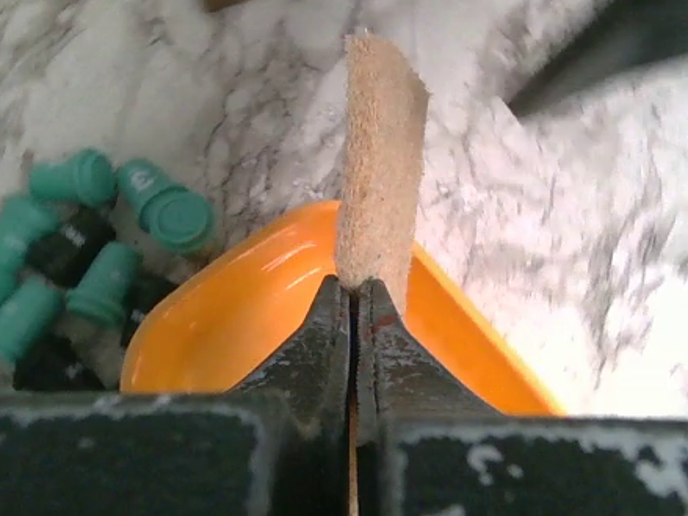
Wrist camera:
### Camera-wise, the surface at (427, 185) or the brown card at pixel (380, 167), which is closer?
brown card at pixel (380, 167)

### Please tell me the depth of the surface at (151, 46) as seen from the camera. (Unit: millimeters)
426

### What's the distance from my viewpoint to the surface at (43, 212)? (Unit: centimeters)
36.0

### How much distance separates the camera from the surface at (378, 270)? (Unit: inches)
5.8

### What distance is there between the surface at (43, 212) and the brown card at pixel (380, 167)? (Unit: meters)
0.287

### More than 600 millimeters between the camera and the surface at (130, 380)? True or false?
False

